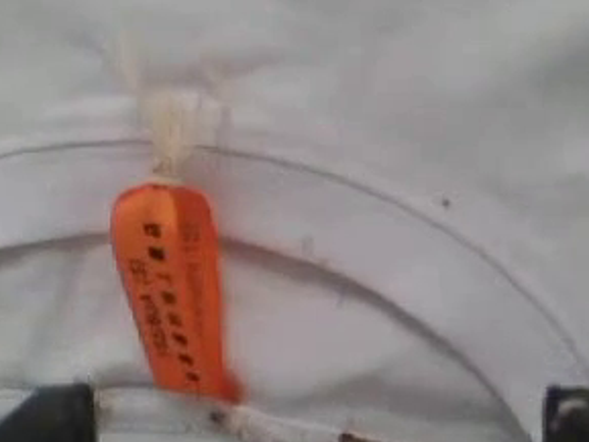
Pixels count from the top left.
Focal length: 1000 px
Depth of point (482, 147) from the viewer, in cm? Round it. 20 centimetres.
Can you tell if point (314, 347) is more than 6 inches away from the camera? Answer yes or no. Yes.
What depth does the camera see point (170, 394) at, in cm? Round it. 22 centimetres.
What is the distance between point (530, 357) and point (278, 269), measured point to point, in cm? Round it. 6 centimetres.
